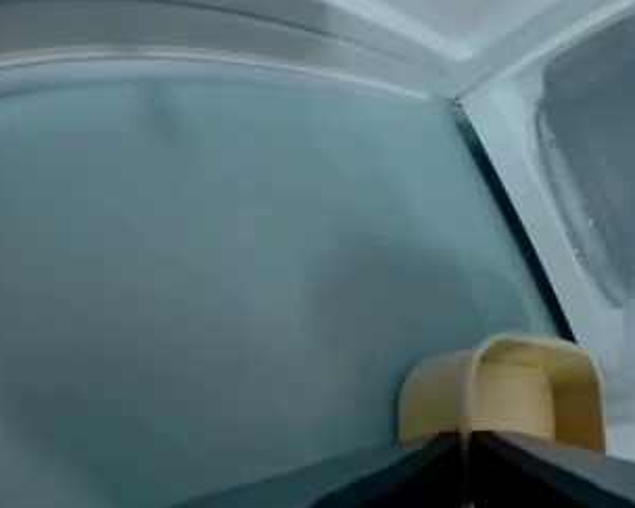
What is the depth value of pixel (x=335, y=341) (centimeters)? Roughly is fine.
14 cm

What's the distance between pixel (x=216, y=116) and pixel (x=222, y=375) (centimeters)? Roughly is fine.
11 cm

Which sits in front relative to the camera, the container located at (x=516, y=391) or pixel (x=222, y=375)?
Pixel (x=222, y=375)

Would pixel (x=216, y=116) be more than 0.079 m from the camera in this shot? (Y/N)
Y

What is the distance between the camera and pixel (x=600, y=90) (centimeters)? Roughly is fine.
29 cm

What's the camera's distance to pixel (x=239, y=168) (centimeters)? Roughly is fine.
14 cm

